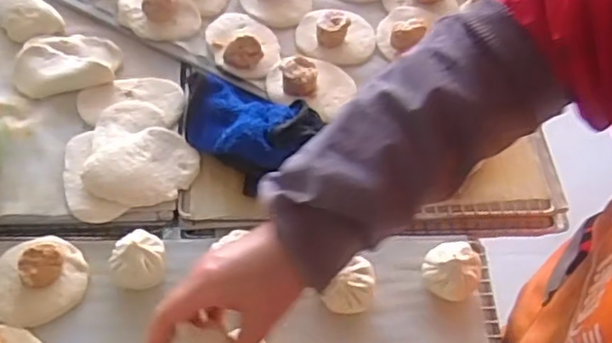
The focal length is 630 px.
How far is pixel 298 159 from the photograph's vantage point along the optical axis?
43.5 cm

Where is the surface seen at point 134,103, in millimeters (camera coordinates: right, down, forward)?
(-192, -77, 708)

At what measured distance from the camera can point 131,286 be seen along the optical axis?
1.929ft

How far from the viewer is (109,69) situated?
2.382 feet

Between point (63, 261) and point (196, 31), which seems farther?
point (196, 31)

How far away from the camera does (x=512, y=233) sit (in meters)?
0.686

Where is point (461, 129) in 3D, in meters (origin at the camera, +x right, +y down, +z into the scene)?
(0.102, -0.028, 0.417)

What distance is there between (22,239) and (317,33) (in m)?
0.399

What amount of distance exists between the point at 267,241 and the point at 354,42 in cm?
40.3

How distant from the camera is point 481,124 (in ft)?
1.379

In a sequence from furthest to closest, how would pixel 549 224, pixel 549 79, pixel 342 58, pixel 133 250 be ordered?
pixel 342 58
pixel 549 224
pixel 133 250
pixel 549 79

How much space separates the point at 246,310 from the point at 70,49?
452 millimetres

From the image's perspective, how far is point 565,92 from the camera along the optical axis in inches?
16.84

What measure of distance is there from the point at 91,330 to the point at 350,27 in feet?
1.494

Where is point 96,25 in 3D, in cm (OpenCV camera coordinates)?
(-25.8, -18.0, 77.8)

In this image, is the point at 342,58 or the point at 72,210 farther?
the point at 342,58

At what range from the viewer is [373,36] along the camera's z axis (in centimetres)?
78.2

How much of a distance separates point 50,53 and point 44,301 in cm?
30.6

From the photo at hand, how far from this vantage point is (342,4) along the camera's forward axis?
0.817 metres

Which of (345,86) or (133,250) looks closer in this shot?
(133,250)

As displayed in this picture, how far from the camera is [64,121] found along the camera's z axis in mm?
700

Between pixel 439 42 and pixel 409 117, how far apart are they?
64 millimetres

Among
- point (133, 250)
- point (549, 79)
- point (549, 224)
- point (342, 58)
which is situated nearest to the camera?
point (549, 79)
